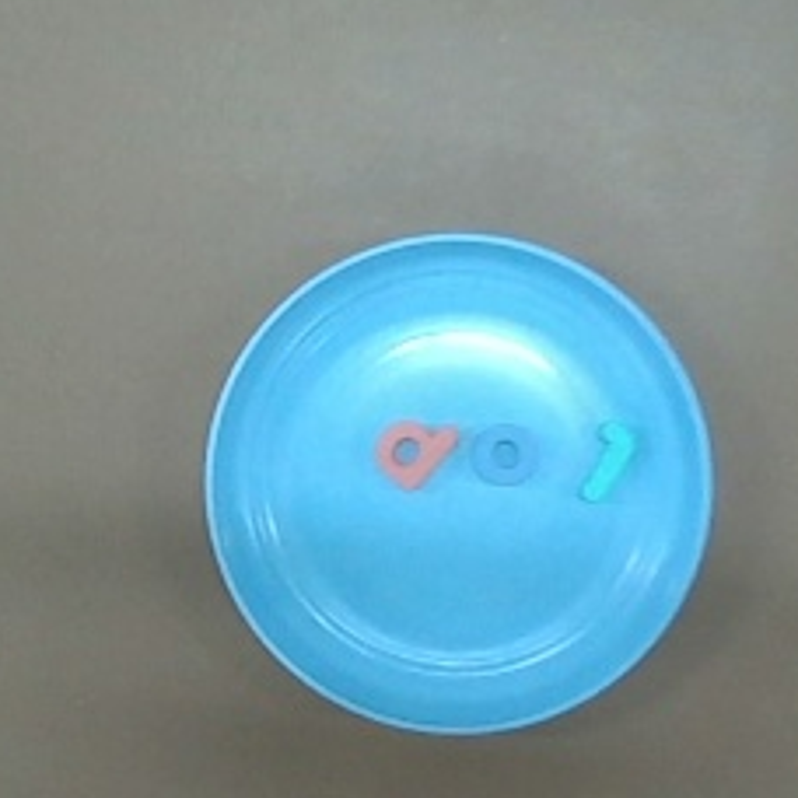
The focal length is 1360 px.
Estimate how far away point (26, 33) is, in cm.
54.0
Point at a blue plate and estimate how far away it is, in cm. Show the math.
Location: (460, 453)
Opposite edges: (208, 484), (712, 484)
Size in pixels = 712 - 208 = 504 px
True size ≈ 19.7 cm
Depth = focal length · true size / size in pixels = 1360 · 19.7 / 504 = 53.2 cm
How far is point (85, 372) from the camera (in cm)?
55.4
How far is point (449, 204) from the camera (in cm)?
54.2
